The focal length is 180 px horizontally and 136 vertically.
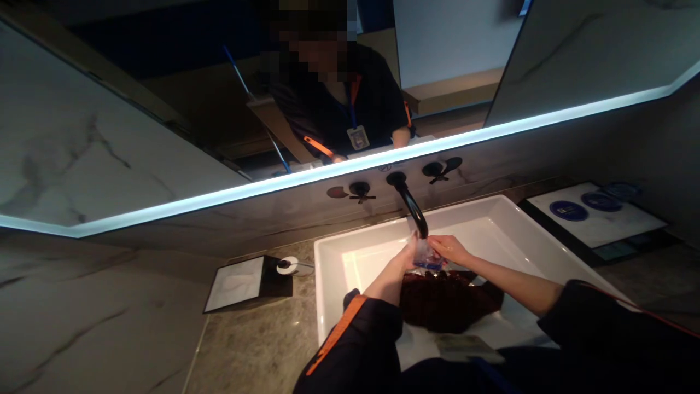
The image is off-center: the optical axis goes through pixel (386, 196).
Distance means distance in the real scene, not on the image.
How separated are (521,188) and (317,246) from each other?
84.0 centimetres

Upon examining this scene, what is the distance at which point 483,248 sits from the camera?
0.58 m

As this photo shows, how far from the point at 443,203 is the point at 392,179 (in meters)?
0.33

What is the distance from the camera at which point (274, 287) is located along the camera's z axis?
0.59 meters

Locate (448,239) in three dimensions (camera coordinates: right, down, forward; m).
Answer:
(0.147, 0.134, 0.414)

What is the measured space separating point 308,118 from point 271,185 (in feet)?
1.35

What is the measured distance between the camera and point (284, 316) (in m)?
0.53

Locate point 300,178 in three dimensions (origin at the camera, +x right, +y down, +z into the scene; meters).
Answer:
(-0.167, -0.047, 0.340)

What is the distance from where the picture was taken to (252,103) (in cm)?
177.2

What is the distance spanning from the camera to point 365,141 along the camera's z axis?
28.74 inches

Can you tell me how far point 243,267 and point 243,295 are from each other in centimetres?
9.7

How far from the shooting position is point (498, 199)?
1.787 ft

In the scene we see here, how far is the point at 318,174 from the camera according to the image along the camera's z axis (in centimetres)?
34.3

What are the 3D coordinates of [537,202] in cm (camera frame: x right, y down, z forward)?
(50.9, 2.3, 59.1)

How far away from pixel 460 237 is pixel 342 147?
639 mm

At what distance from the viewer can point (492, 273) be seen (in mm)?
331

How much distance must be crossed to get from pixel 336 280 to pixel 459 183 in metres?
0.54

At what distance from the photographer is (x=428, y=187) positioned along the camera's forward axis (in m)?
0.58
